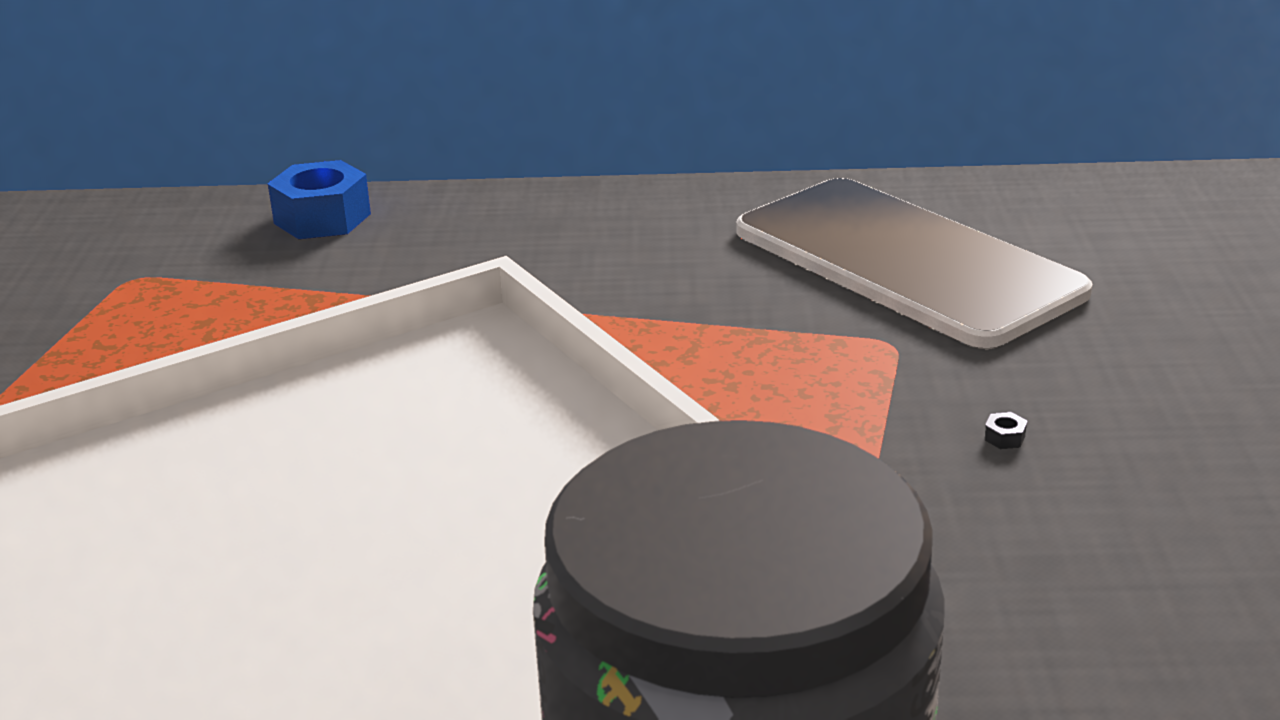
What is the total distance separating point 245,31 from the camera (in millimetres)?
1051

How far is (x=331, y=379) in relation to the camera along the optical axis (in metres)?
0.625

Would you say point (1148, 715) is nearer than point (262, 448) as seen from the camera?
Yes

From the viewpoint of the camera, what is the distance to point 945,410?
1.962 ft

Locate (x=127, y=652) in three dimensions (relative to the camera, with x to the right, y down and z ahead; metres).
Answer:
(-0.153, 0.087, 0.490)

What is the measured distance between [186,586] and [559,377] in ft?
0.546

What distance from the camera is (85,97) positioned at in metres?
1.074

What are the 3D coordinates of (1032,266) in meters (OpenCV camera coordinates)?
(0.162, -0.039, 0.676)

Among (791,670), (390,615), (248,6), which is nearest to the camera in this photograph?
(791,670)

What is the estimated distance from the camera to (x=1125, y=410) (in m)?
0.594

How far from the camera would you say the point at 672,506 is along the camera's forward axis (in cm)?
35.0

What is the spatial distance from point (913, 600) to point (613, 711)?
2.51 inches

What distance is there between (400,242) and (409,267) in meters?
0.026

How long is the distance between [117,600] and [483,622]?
11.6 cm

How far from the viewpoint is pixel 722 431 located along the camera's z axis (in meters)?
0.375

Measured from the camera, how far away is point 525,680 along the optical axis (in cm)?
47.3
